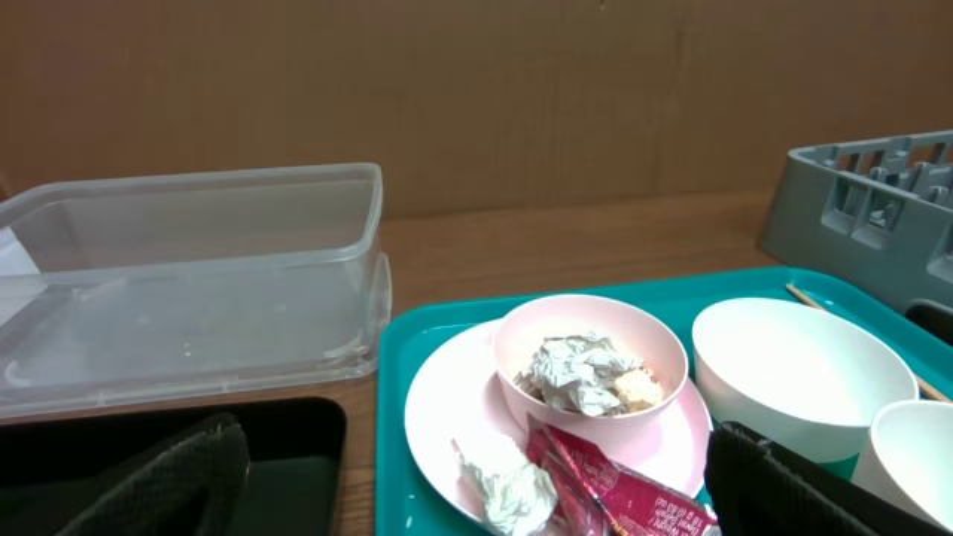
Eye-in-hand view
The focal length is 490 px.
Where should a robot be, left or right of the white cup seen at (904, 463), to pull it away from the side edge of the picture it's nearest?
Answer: Left.
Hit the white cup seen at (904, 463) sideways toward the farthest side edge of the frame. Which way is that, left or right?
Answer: Left.
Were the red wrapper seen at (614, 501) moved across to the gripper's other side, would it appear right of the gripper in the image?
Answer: No.
